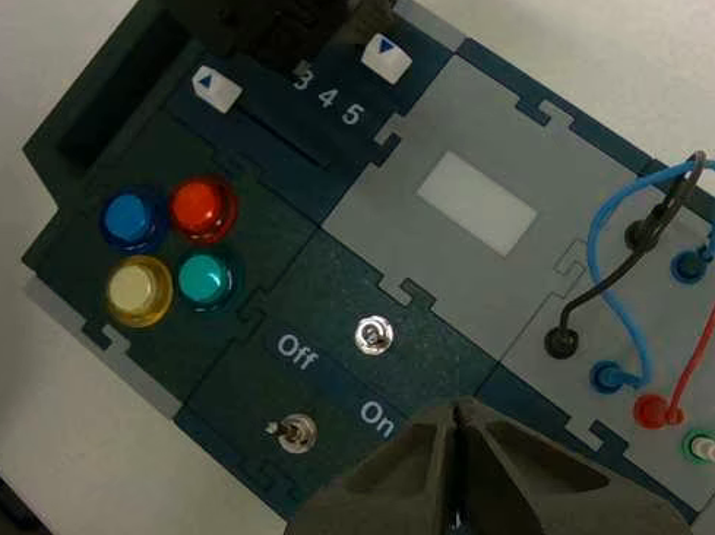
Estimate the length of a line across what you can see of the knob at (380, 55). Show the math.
Actual size ≈ 2.1 cm
Edges: (367, 45), (404, 73)
Size in the image = √((404 - 367)² + (73 - 45)²) = 46 px
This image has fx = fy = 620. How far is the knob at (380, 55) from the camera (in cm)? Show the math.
Distance = focal length × actual size / size in the image = 620 × 2.1 / 46 = 28.3 cm
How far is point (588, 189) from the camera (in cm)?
26.5
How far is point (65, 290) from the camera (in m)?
0.288
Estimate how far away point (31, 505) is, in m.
0.368
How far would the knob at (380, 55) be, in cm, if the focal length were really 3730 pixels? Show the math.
Distance = focal length × actual size / size in the image = 3730 × 2.1 / 46 = 170.3 cm
